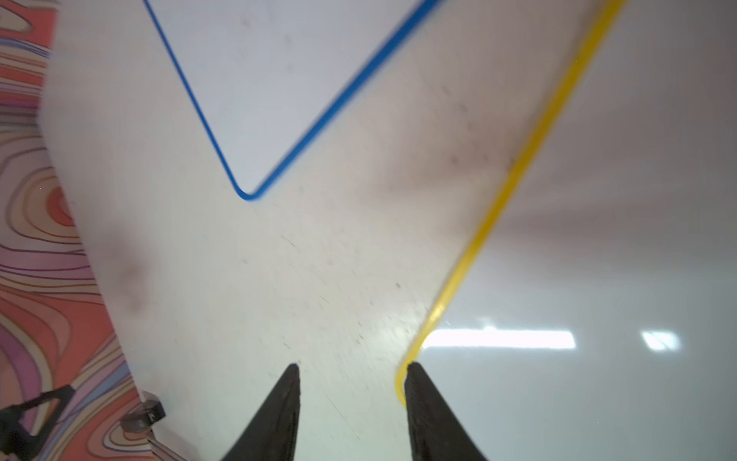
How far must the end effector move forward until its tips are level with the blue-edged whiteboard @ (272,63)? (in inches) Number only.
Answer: 5.8
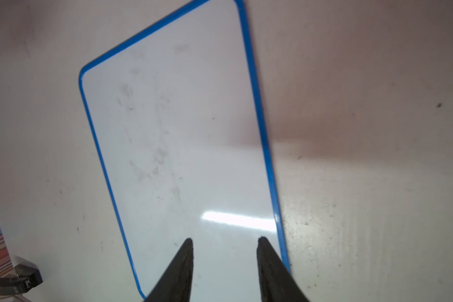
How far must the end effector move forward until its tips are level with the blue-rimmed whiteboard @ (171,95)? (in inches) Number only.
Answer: 4.5
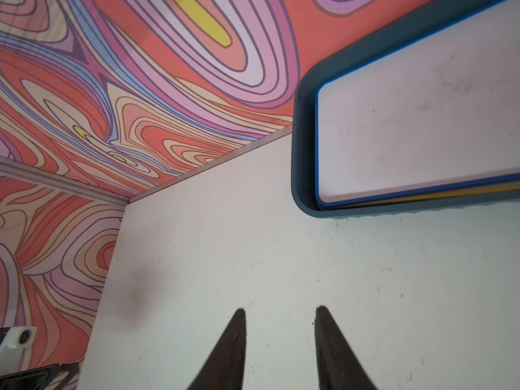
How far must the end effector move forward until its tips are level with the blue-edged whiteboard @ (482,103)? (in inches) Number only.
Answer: 7.9
